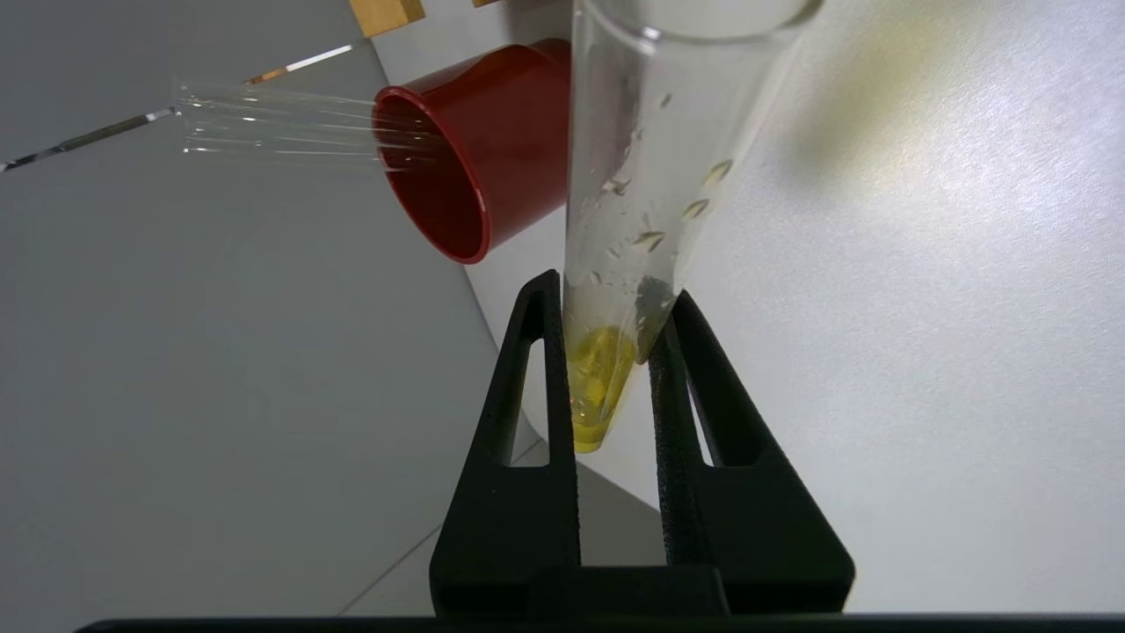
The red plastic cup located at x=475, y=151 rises 9.2 centimetres from the table.
